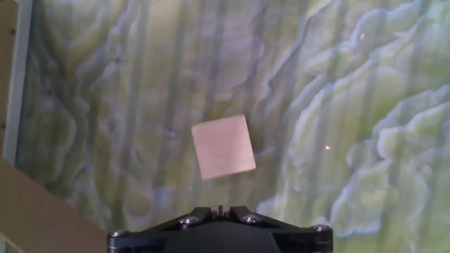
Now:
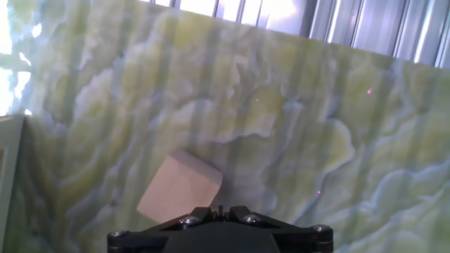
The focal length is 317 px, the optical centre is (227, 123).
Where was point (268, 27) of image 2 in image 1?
out of view
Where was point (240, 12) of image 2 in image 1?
out of view
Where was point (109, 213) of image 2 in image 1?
[114, 70]
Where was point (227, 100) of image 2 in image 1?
out of view
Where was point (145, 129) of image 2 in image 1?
out of view
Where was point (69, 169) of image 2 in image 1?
[76, 31]
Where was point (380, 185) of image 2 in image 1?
[358, 25]
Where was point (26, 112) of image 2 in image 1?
out of view
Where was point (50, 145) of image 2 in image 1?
[59, 11]
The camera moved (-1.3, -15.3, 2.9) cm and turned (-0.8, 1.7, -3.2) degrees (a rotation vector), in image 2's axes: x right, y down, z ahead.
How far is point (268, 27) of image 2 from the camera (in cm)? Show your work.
Match in image 1: out of view, so can't triangulate
Depth by eye ≈ 28.6 cm
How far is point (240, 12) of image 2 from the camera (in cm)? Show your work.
Match in image 1: out of view, so can't triangulate
Depth by eye ≈ 28.6 cm
